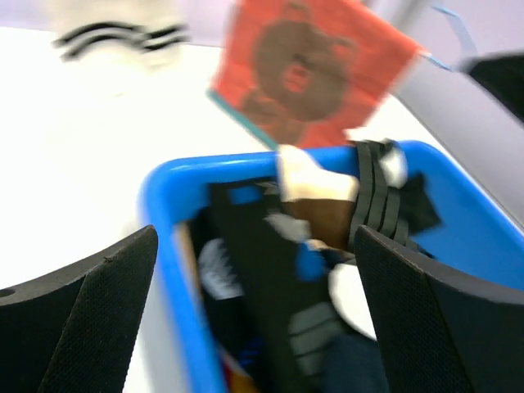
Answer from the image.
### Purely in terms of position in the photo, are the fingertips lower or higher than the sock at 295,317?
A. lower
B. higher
B

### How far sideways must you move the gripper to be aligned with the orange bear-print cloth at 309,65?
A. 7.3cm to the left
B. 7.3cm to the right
B

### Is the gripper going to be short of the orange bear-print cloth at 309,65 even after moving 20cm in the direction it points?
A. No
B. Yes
B

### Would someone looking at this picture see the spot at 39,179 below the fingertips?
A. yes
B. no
B

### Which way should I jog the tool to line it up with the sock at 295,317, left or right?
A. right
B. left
A

